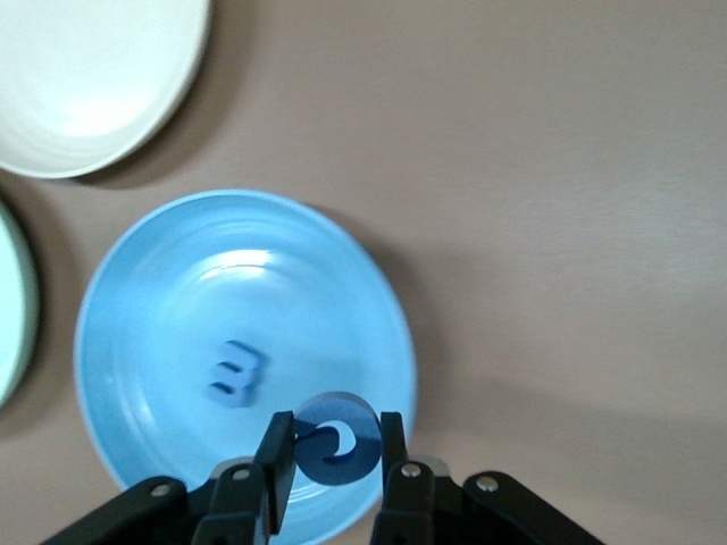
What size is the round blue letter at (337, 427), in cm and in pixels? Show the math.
Physical span ≈ 3.0 cm
Opposite edges: (336, 392), (339, 485)
Span in the image = √((339 - 336)² + (485 - 392)²) = 93 px
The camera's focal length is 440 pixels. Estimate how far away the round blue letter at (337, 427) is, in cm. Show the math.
Depth = focal length × physical span / span in the image = 440 × 3.0 / 93 = 14.2 cm
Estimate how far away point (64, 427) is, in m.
0.30
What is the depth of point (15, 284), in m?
0.28
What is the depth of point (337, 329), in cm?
24.4
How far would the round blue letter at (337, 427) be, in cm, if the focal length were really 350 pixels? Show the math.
Depth = focal length × physical span / span in the image = 350 × 3.0 / 93 = 11.3 cm
